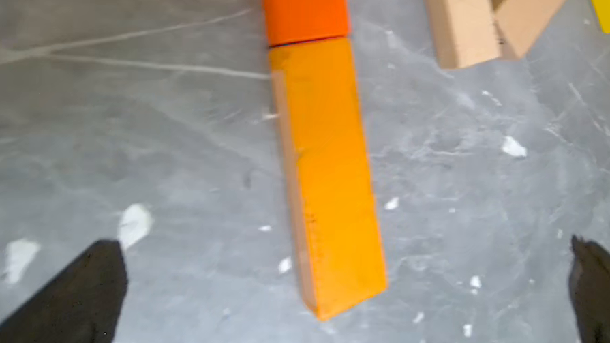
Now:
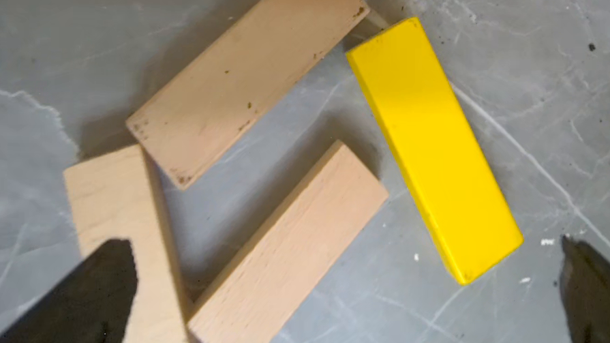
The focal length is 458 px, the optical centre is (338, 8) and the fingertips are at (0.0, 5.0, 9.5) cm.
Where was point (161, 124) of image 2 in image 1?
out of view
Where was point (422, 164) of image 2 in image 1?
out of view
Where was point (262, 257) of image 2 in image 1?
out of view
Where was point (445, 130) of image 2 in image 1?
out of view
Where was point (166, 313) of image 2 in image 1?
[483, 4]
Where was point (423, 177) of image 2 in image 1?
out of view
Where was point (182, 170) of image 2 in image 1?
out of view
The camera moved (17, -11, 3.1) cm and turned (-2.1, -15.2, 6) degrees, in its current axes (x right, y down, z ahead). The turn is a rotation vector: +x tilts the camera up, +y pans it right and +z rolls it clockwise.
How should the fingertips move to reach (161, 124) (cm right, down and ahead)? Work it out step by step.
Same point in image 1: out of view, so can't triangulate
Estimated depth ≈ 15.5 cm
Right of the camera ≈ -6.0 cm
Down from the camera ≈ 3.7 cm
From the fingertips = (right, down, depth) - fingertips = (-6.0, 3.7, 15.5) - (0.0, 5.0, 9.5) = (-6.0, -1.3, 6.0) cm
Between the fingers? no
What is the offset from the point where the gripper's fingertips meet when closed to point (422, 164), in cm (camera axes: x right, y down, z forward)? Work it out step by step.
Same point in image 1: out of view, so can't triangulate
Estimated depth ≈ 17.3 cm
Right of the camera ≈ 3.2 cm
Down from the camera ≈ 5.5 cm
From the fingertips = (right, down, depth) - fingertips = (3.2, 5.5, 17.3) - (0.0, 5.0, 9.5) = (3.2, 0.5, 7.8) cm
Between the fingers? no
